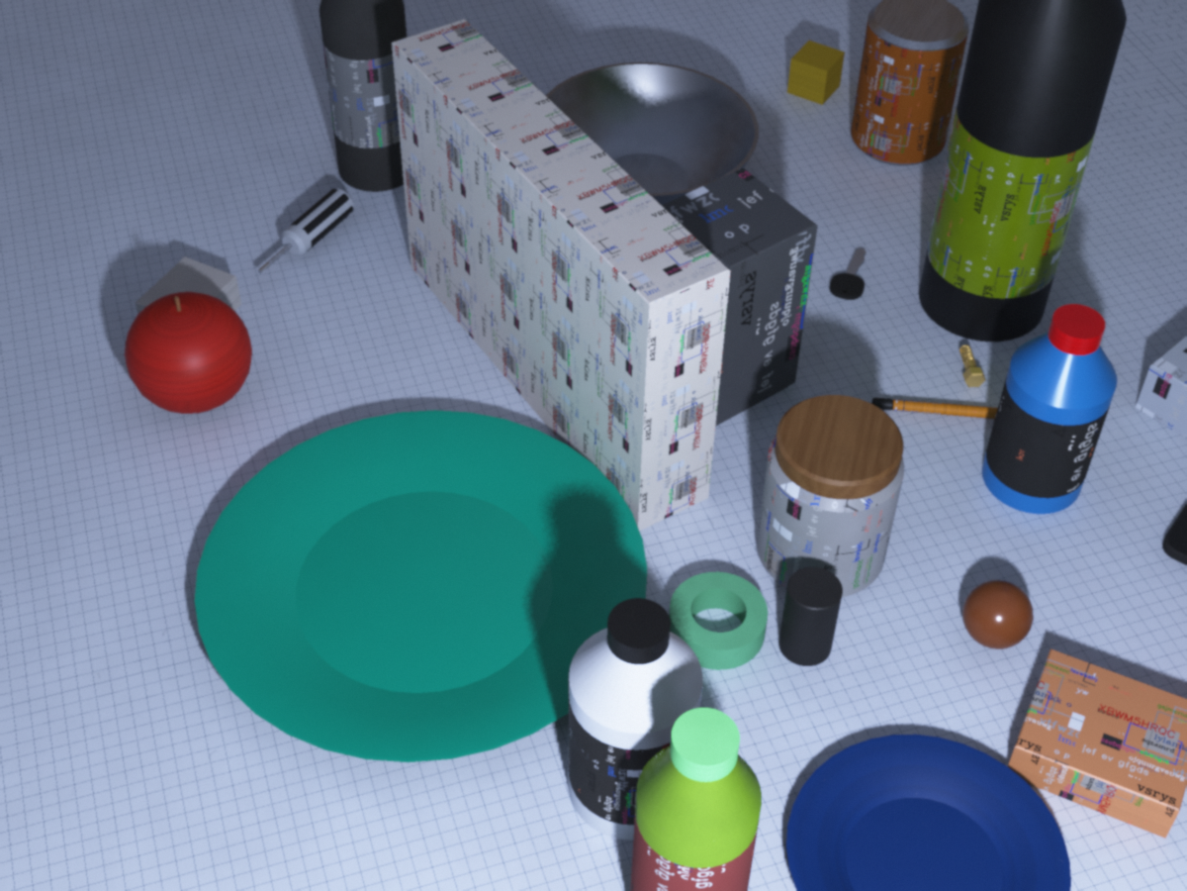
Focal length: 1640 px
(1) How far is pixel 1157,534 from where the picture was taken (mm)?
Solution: 1013 mm
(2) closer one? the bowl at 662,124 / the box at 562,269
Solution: the box
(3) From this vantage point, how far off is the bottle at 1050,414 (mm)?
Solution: 962 mm
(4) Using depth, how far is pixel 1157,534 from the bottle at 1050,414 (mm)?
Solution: 119 mm
